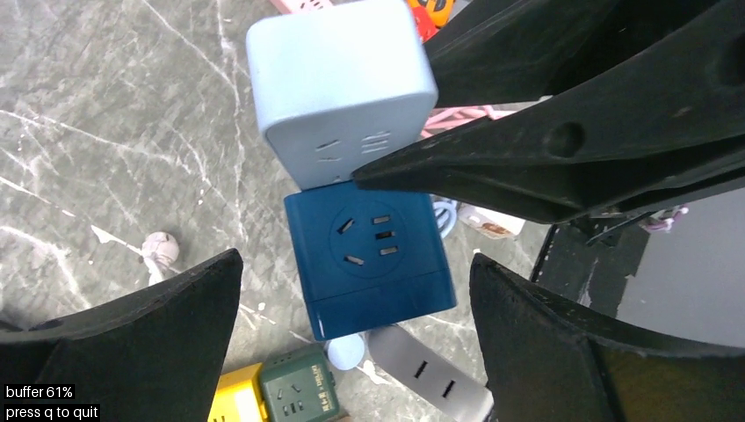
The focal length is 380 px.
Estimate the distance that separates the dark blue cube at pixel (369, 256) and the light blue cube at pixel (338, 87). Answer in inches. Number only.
3.1
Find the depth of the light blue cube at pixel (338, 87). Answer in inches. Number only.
3.3
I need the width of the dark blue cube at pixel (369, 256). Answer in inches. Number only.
2.2
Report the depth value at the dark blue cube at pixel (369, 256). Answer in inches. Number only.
5.8
